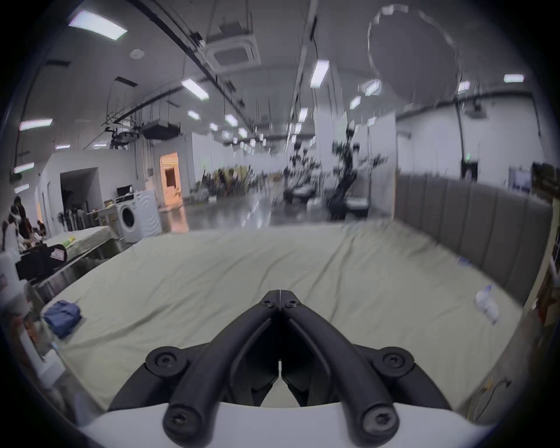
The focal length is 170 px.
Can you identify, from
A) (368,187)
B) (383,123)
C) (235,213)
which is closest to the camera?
(383,123)

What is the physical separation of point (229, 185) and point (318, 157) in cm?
388.4

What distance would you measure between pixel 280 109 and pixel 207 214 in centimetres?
574.8

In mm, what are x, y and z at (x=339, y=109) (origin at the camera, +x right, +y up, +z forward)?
(2263, 4383, 5112)

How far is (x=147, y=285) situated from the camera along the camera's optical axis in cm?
48.4

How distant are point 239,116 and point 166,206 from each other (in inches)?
202.34

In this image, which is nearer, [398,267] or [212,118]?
[398,267]

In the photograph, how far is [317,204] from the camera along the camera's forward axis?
3557mm

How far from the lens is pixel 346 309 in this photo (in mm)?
390

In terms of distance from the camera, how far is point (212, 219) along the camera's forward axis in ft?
11.86

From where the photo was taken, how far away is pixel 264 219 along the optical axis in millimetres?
3276

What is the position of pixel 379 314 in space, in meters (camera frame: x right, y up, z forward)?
(0.263, -0.237, 0.345)

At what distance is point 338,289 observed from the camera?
0.47 meters

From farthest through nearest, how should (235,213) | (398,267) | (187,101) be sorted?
(187,101), (235,213), (398,267)

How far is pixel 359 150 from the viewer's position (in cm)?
221.7

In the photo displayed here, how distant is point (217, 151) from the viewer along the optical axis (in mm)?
6724

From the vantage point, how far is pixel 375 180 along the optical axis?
2.96 metres

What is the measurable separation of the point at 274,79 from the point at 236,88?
1.66 meters

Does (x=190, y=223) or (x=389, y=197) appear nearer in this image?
(x=389, y=197)

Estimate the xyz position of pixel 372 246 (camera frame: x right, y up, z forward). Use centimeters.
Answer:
(45.0, -10.6, 72.2)

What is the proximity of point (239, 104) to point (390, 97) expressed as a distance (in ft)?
23.14

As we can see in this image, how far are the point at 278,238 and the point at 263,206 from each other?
11.469 ft

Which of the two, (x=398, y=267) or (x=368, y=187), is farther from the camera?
(x=368, y=187)
